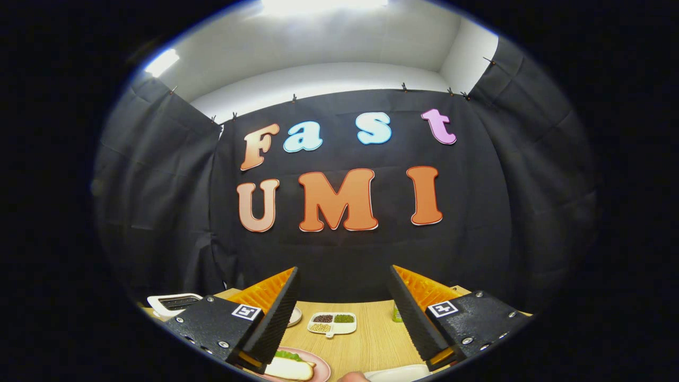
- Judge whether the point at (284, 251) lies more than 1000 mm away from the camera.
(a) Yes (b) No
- b
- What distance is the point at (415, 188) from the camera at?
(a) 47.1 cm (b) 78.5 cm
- b
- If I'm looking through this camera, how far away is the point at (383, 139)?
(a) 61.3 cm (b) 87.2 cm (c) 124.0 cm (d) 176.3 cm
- b
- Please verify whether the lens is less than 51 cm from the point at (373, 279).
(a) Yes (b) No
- b
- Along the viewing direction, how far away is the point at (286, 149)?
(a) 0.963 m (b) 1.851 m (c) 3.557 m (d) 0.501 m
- a
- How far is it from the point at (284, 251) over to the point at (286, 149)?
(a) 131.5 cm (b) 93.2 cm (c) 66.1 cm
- c
